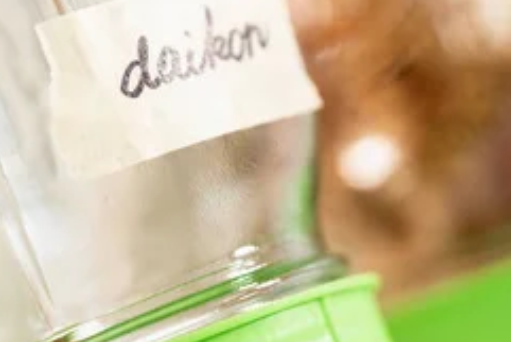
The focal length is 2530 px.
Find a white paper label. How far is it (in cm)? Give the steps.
Position in the image: (172, 69)
Endpoints: (51, 109), (293, 30)
Span in the image = √((293 − 51)² + (109 − 30)²) = 255 px
Real span ≈ 4.1 cm
Distance from the camera = focal length × real span / span in the image = 2530 × 4.1 / 255 = 40.7 cm
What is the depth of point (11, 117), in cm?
41.5
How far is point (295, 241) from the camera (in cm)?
44.2
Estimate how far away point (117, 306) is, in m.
0.417
